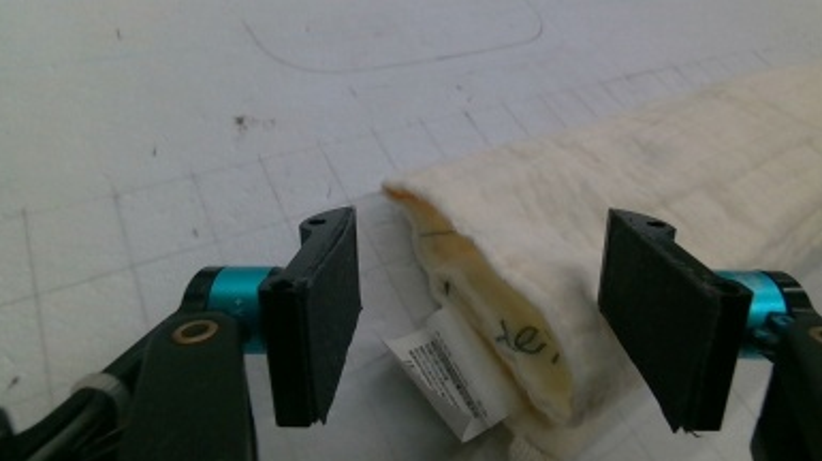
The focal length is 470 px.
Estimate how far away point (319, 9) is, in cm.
19.9
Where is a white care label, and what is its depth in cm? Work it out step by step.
Location: (449, 363)
Endpoints: (424, 330), (496, 422)
Size in pixels = sqrt((496 - 424)**2 + (422 - 330)**2) = 117 px
Physical size ~ 2.7 cm
Depth = focal length * physical size / size in pixels = 470 * 2.7 / 117 = 10.8 cm
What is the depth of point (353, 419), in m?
0.110
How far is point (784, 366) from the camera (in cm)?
6.3
